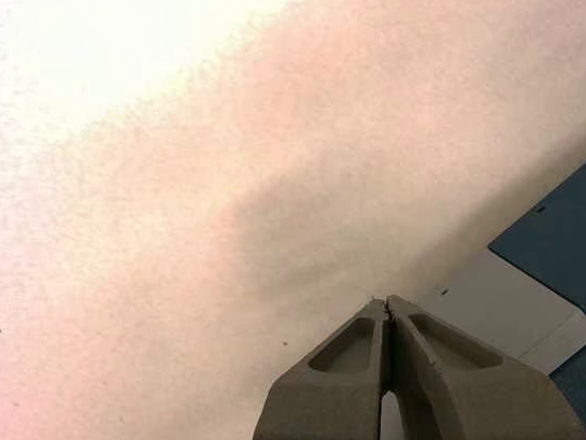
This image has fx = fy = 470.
Q: Report the depth value at the surface at (425, 22). Give it in m.
A: approx. 0.185 m
Q: How far does the camera sit from the surface at (132, 139) (m)?
A: approx. 0.201 m
Q: So how far away from us is the surface at (245, 341) in this picture (m)?
A: approx. 0.212 m
Q: If you measured straight from the surface at (483, 223) to the surface at (425, 22) with a ruler, what would you get (m)?
A: approx. 0.087 m
Q: Could you estimate how far the surface at (529, 38) is from the camera (m)?
A: approx. 0.183 m
Q: What's the camera depth reading for the surface at (415, 26) (m)?
A: approx. 0.186 m
